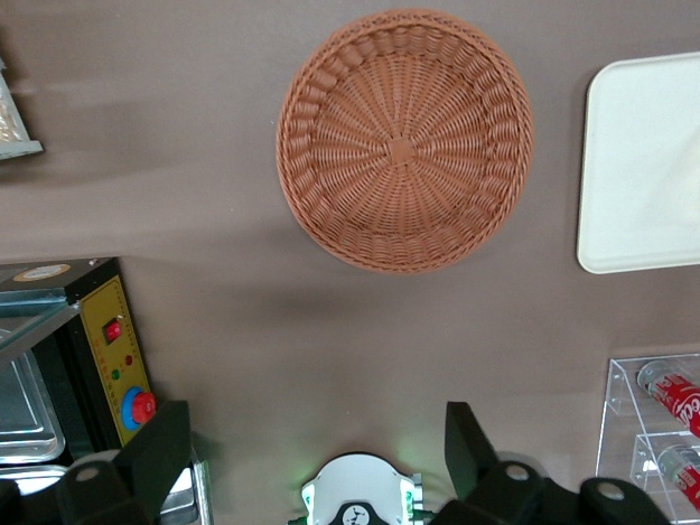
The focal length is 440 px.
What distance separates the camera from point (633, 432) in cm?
68.1

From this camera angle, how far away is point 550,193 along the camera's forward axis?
0.563 m

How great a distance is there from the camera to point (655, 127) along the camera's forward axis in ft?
1.751

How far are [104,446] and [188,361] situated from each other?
151mm

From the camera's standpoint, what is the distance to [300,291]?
2.014 ft

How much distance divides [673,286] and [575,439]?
282 millimetres

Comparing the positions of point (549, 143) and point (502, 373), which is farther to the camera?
point (502, 373)

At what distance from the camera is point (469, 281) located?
605 mm

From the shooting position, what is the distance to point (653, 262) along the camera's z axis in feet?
1.931

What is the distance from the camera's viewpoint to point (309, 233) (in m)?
0.529

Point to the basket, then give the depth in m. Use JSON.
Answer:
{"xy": [406, 139], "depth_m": 0.533}

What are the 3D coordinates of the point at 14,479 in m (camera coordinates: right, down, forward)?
(-0.454, 0.294, 0.586)

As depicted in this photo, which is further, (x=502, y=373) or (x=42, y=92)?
(x=502, y=373)

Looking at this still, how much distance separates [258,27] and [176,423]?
0.496 m

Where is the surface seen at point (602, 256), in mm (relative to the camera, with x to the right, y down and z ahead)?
(345, -8, 589)

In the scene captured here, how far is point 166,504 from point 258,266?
39.9 cm

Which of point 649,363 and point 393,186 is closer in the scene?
point 393,186

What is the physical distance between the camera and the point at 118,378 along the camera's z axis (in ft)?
1.878
